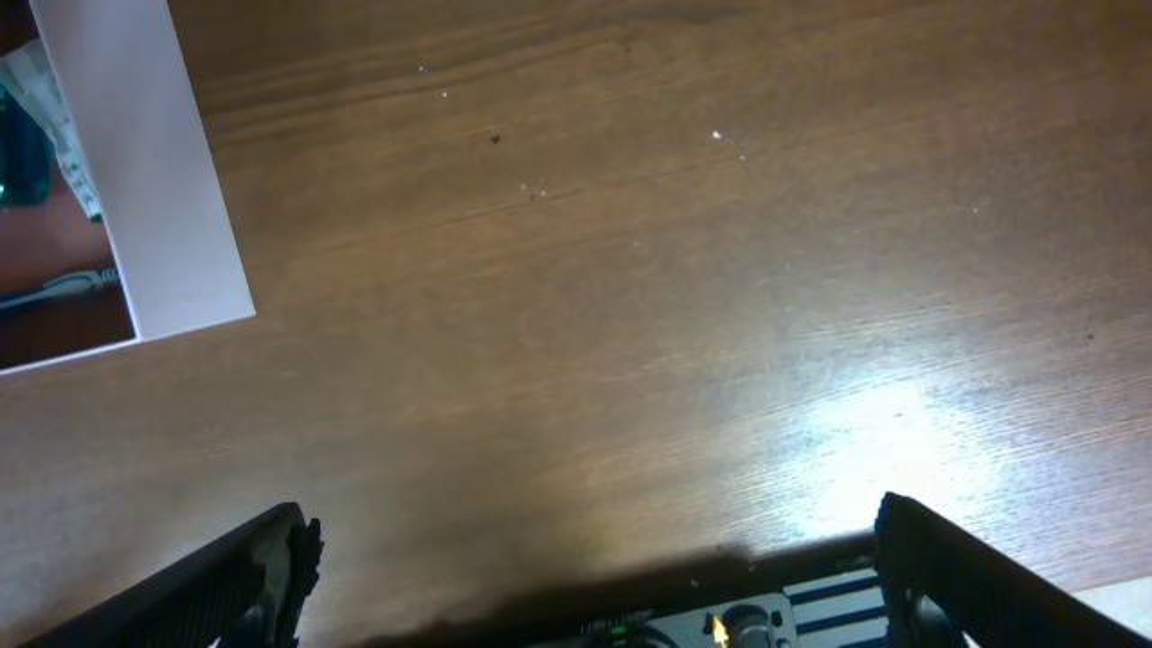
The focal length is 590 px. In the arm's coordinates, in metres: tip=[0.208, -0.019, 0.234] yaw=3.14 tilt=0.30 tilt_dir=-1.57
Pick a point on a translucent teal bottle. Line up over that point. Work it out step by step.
Translucent teal bottle: at (33, 170)
Going straight down, the gripper lands at: (573, 330)
Gap right in the picture ≈ -0.290 m
Gap up in the picture ≈ 0.089 m
Picture right, in the arm's axes = (cos(yaw), sin(yaw)) = (cos(3.14), sin(3.14)) = (-1.000, 0.002)
Picture up, in the arm's axes = (-sin(yaw), cos(yaw)) = (-0.002, -1.000)
Move = gap right · picture right + gap up · picture up = -0.290 · (-1.000, 0.002) + 0.089 · (-0.002, -1.000) = (0.290, -0.090) m
New position = tip + move = (0.208, -0.019) + (0.290, -0.090) = (0.498, -0.109) m
Distance to move = √(0.290² + (-0.090)²) = 0.304 m
Lined up before moving (within 0.02 m)? 0.304 ≥ 0.02, so no
